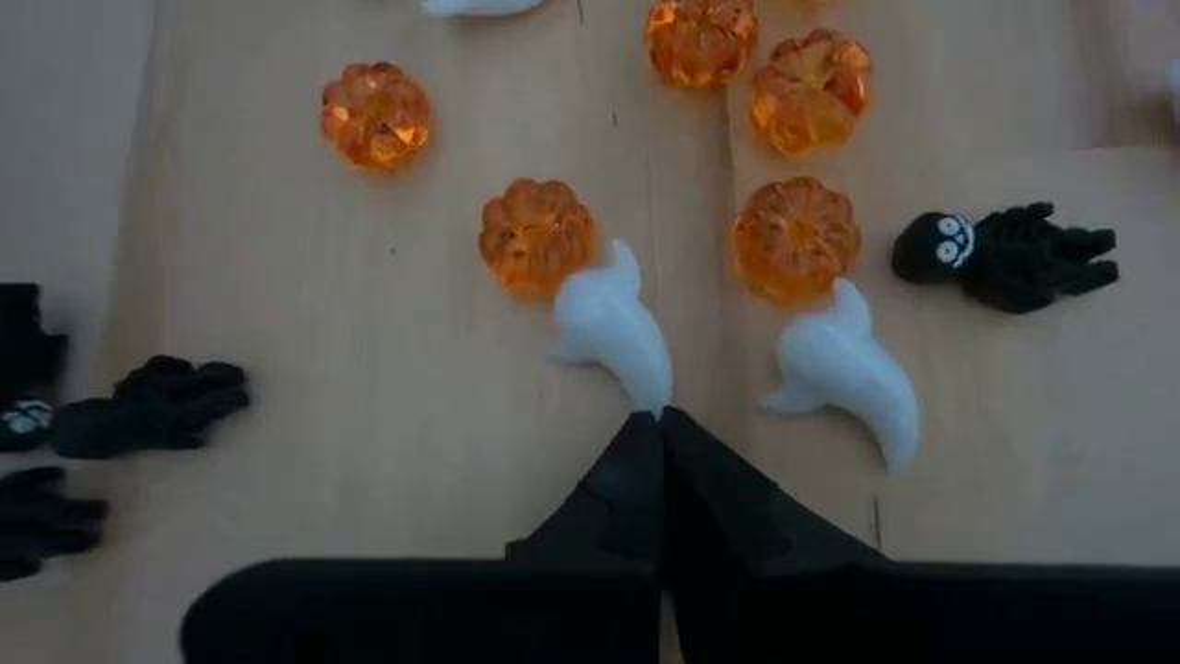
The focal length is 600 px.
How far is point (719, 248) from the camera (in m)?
0.121
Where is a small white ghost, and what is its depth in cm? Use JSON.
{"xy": [841, 371], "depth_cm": 10.5}
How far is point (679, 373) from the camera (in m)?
0.116
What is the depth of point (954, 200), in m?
0.119
